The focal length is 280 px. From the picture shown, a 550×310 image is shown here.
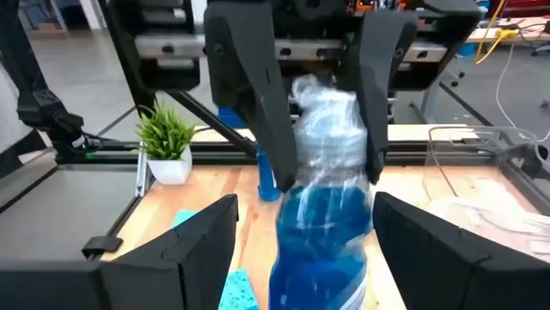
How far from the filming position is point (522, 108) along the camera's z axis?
8.100 feet

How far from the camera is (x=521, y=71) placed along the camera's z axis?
10.526 ft

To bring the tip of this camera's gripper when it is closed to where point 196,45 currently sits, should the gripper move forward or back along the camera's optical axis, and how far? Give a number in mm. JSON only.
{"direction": "forward", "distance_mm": 36}

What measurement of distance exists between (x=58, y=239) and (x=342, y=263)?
1.857ft

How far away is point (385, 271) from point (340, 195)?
0.35 meters

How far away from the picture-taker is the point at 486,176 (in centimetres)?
54.8

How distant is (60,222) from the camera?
0.52 metres

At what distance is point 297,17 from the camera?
14.3 cm

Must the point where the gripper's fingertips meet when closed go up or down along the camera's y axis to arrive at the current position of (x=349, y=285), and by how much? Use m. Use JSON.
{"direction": "down", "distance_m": 0.030}

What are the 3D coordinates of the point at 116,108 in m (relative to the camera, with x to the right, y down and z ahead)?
(-1.705, -0.510, 2.933)

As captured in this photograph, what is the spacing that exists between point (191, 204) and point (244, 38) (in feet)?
1.52

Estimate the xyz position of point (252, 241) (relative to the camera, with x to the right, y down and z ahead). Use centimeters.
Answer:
(-4.0, 13.8, 45.3)

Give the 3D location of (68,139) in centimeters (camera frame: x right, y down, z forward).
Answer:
(-49.0, -4.0, 64.6)

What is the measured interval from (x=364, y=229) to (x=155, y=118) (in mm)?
516

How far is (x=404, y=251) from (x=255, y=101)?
0.08m

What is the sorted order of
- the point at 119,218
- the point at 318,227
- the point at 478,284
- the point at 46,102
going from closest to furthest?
the point at 478,284, the point at 318,227, the point at 119,218, the point at 46,102

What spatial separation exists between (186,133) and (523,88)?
11.888ft

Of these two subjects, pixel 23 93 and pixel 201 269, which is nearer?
pixel 201 269

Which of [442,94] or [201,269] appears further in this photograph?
[442,94]

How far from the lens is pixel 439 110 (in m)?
2.62

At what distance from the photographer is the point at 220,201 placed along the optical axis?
98 mm

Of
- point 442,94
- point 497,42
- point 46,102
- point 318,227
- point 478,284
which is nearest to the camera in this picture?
point 478,284

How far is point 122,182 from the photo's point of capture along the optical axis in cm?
60.8

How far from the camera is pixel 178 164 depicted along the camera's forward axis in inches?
21.72

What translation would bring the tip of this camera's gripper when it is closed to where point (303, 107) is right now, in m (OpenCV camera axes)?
(0.001, -0.040, 0.014)

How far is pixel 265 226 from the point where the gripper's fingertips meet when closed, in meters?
0.38

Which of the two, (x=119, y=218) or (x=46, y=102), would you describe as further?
(x=46, y=102)
